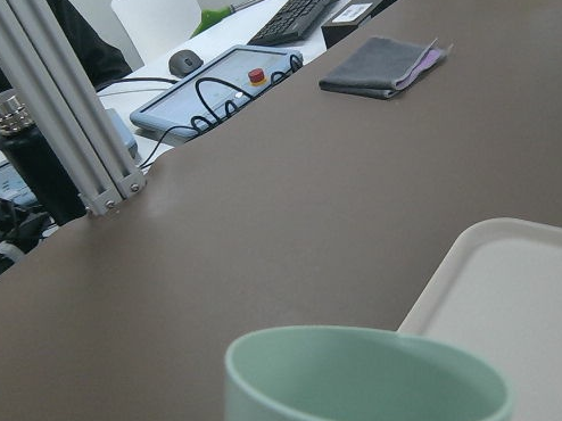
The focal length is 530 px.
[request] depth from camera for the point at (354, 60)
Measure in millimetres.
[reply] I'd estimate 702 mm.
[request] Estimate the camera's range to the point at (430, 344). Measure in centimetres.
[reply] It's 18.2 cm away.
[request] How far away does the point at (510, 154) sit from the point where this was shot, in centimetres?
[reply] It's about 47.0 cm away.
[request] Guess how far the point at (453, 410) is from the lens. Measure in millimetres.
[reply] It's roughly 181 mm from the lens.
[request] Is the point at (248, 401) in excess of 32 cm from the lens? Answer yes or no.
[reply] no
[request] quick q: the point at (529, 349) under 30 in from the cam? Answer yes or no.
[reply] yes
